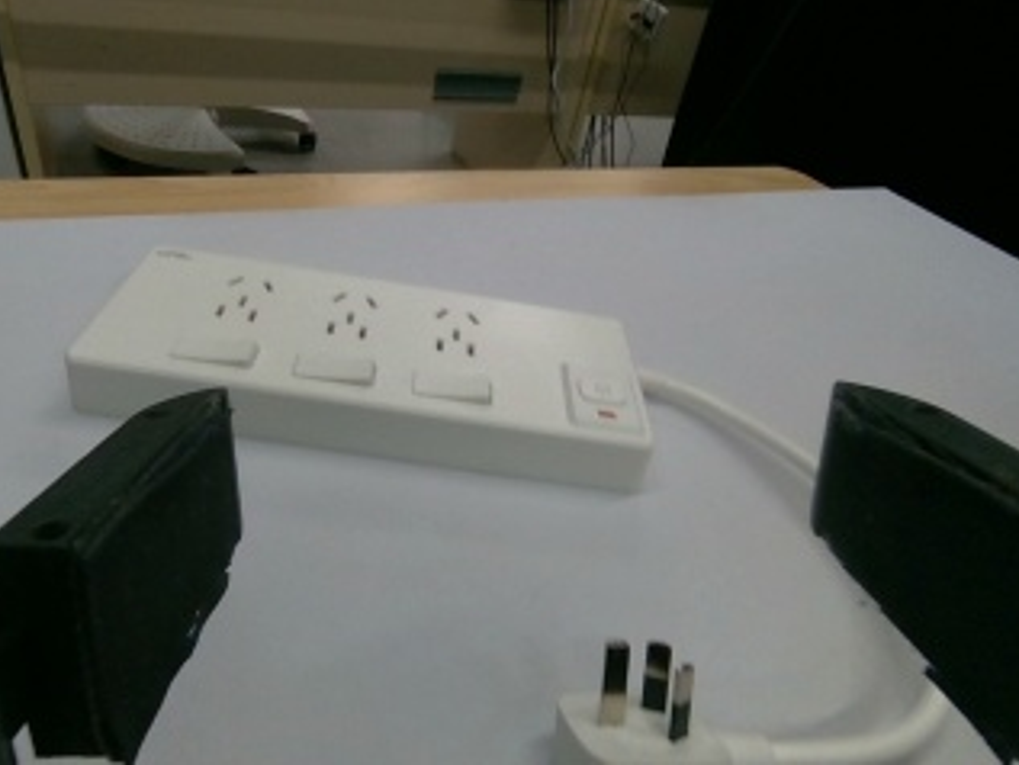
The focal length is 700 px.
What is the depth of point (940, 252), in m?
0.529
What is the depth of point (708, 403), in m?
0.307
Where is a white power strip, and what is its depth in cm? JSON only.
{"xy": [371, 368], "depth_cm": 26.0}
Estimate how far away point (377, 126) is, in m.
2.322
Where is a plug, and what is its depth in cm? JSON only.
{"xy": [612, 731], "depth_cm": 16.9}
